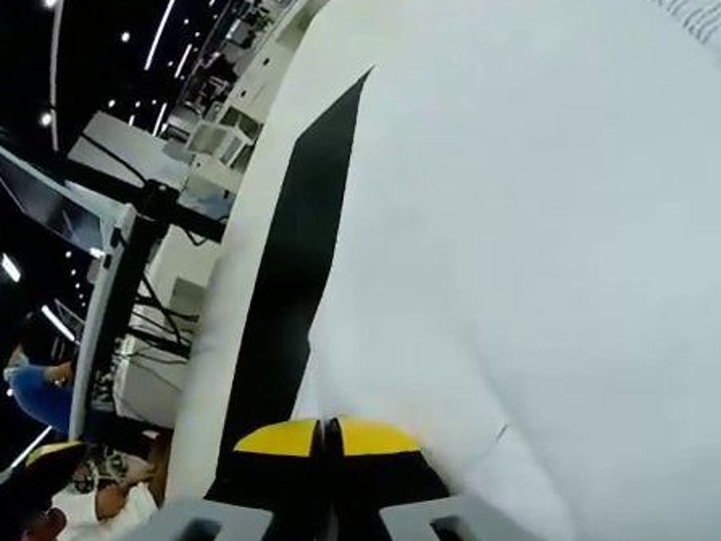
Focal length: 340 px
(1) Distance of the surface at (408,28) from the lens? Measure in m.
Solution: Looks like 0.223 meters.
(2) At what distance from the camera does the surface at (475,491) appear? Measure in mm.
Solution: Maybe 68 millimeters.
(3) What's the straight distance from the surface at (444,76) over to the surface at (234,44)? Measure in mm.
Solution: About 5402 millimeters.
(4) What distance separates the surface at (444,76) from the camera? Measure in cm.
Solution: I'd say 15.2 centimeters.
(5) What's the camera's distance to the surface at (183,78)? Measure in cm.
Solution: Maybe 423.0 centimeters.
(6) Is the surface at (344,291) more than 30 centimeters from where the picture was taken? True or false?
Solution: false
